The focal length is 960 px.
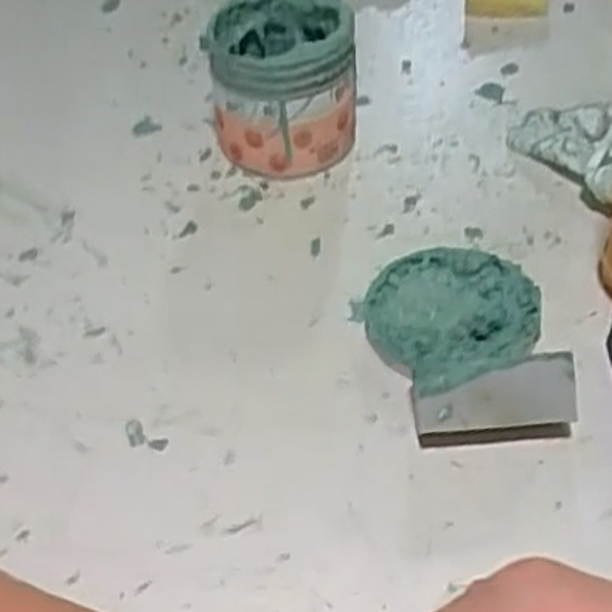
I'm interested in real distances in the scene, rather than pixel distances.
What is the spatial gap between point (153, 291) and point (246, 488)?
5.37 inches

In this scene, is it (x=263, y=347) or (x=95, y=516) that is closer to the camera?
(x=95, y=516)

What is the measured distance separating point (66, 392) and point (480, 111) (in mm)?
309

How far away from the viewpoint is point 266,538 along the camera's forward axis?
39.7 centimetres

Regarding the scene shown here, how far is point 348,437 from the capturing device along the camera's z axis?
43.2 cm

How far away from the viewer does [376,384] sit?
0.453 metres

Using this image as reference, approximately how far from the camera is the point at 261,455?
43.1 cm

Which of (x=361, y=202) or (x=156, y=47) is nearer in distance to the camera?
(x=361, y=202)

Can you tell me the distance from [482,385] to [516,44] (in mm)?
333

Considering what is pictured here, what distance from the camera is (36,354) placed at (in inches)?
18.81

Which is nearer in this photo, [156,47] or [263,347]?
[263,347]

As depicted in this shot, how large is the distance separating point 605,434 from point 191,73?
0.365 m

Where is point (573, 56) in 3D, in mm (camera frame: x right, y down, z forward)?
(175, -161, 647)

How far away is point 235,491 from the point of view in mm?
417

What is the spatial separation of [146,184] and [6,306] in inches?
4.59

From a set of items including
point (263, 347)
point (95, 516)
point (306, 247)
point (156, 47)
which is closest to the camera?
point (95, 516)

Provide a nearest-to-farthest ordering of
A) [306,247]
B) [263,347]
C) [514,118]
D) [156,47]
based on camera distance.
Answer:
1. [263,347]
2. [306,247]
3. [514,118]
4. [156,47]

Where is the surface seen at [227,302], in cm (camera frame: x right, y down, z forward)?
(-4.0, -0.1, 49.9)

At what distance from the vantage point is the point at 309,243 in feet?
1.733

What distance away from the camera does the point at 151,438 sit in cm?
44.1

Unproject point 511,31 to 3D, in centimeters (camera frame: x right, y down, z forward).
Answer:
(13.9, -18.4, 67.4)

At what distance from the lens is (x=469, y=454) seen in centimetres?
42.7

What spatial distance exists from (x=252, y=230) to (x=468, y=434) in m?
0.184
